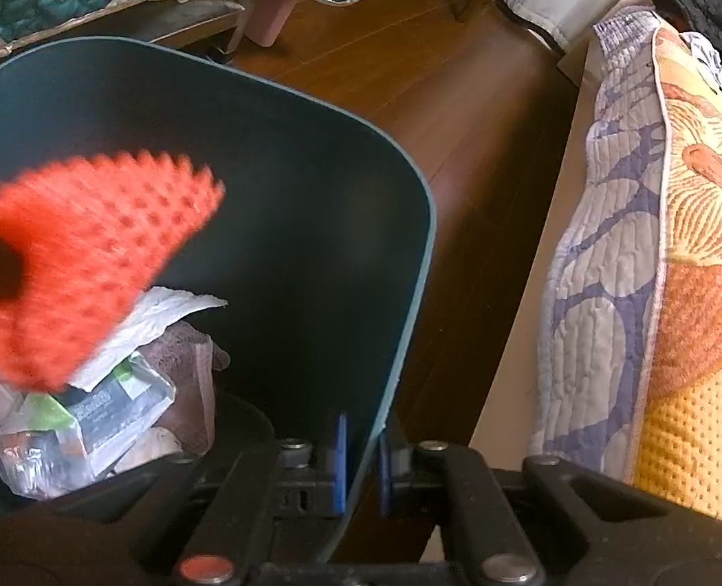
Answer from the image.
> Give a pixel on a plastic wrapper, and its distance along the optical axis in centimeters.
column 95, row 418, 24.7 cm
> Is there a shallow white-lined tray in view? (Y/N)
N
